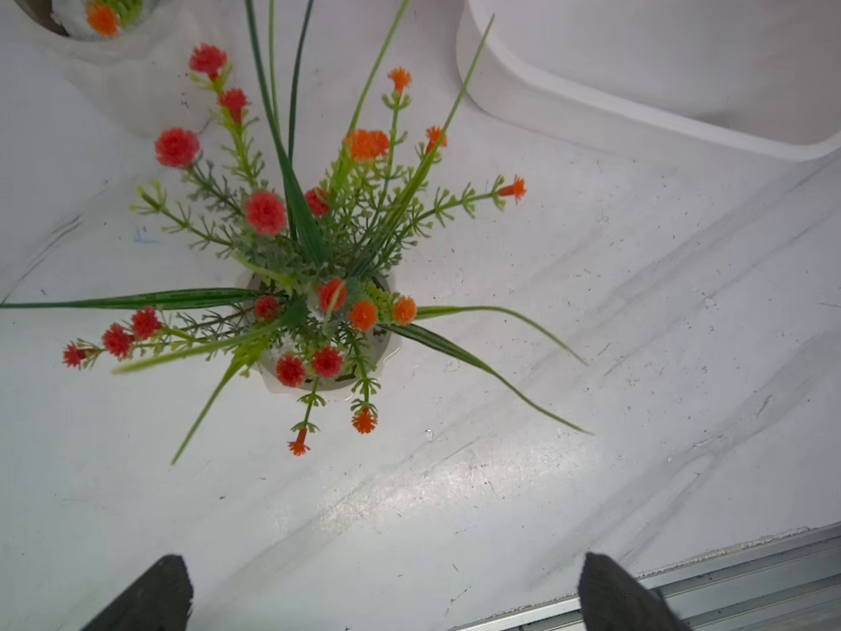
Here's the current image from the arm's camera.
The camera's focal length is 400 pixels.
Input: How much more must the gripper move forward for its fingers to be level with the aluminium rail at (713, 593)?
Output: 0.139 m.
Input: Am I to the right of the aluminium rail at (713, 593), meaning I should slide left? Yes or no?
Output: No.
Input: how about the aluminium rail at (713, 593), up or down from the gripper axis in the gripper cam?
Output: Down.
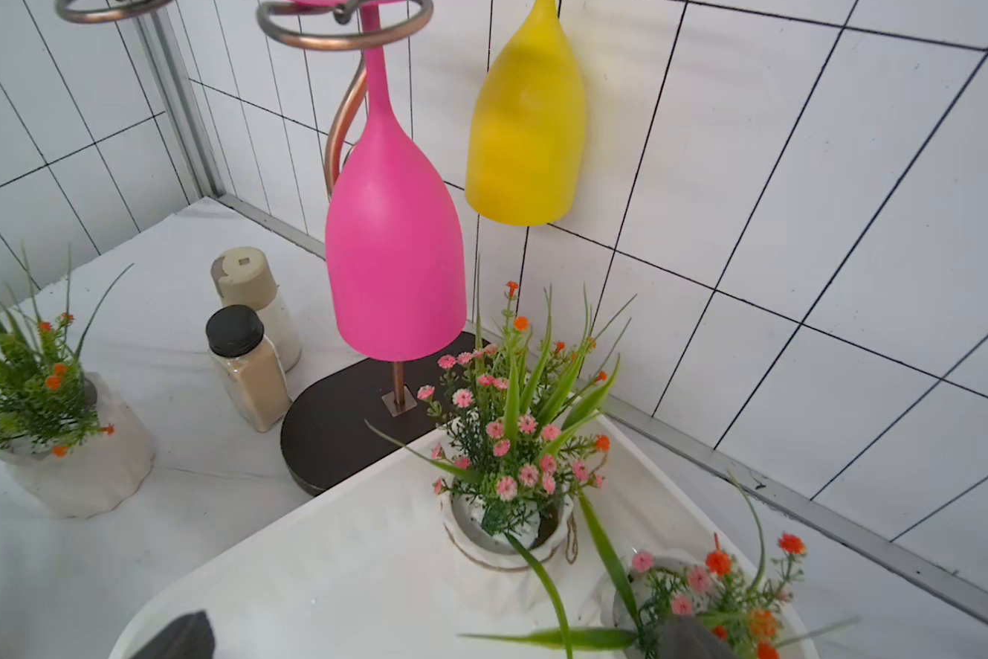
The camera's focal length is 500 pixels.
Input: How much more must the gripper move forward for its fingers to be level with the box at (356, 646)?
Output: 0.162 m.
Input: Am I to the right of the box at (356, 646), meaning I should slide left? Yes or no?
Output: Yes.
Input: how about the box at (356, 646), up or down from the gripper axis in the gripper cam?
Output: Down.
